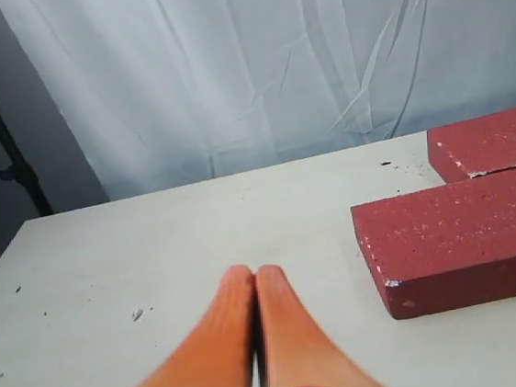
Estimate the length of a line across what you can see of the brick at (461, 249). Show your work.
Physical size ≈ 12.5 cm
Opposite edges: (446, 185), (474, 303)
Size in pixels = √((474 − 446)² + (303 − 185)²) = 121 px
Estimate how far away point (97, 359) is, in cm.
45.9
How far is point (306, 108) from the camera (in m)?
0.705
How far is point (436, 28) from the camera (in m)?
0.651
